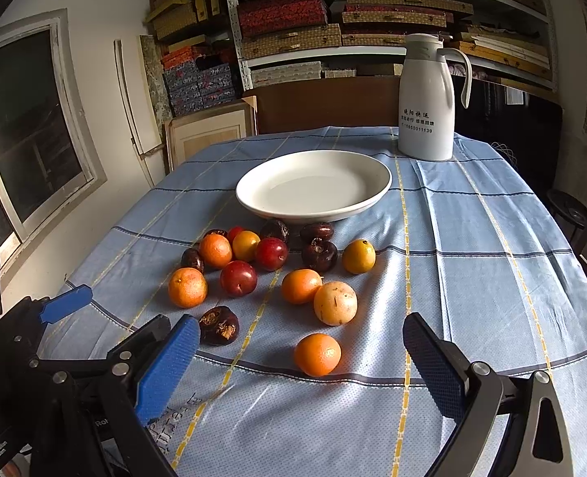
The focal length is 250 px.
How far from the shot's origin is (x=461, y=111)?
3.142ft

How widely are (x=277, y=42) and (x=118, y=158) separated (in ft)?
3.60

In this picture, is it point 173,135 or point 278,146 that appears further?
point 173,135

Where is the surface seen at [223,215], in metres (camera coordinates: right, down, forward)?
(-0.122, -0.041, 0.428)

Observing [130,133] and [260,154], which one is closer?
[260,154]

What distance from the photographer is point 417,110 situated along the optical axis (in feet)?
1.47

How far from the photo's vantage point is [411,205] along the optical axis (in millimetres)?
367

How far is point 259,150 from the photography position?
2.233 ft

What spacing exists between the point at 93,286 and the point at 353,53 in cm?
139.5

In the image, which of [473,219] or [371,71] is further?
[371,71]

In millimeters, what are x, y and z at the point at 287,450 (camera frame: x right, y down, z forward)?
(-6, 155, 137)

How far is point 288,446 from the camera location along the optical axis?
0.14 metres

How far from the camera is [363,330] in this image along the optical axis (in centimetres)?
21.4

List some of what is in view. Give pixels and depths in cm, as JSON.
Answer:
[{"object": "white thermos jug", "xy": [425, 101], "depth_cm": 42.5}, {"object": "blue checked tablecloth", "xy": [484, 252], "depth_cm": 26.1}]

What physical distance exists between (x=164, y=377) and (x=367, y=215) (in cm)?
33.8

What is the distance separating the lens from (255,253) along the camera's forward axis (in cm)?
29.4

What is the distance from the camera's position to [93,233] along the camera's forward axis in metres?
1.04

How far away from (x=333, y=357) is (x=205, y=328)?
0.12 metres
